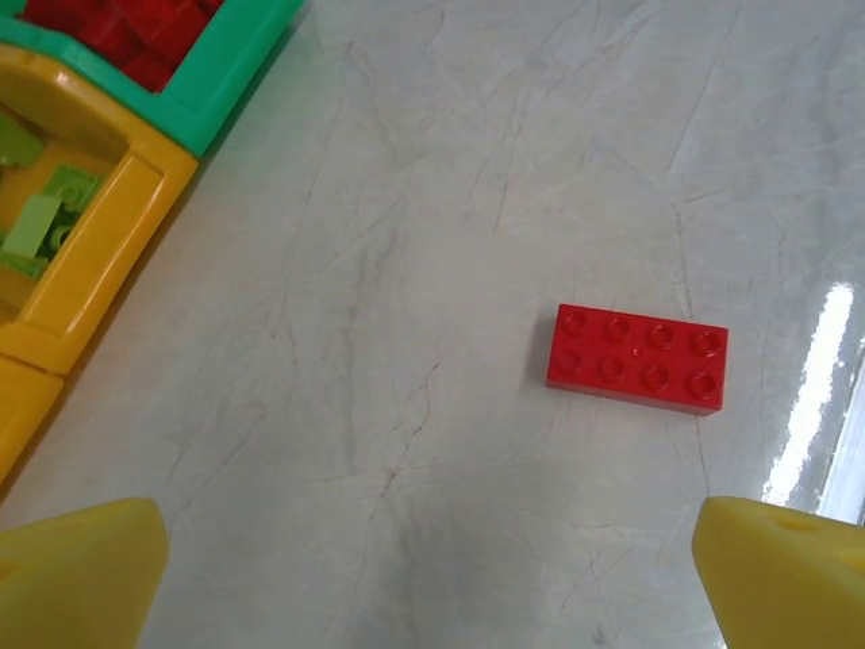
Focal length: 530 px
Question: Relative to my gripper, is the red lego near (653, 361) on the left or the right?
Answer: right

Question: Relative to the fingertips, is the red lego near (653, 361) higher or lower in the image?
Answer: higher

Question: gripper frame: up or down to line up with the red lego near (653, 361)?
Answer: down

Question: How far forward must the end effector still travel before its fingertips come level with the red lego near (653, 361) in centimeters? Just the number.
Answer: 10.7

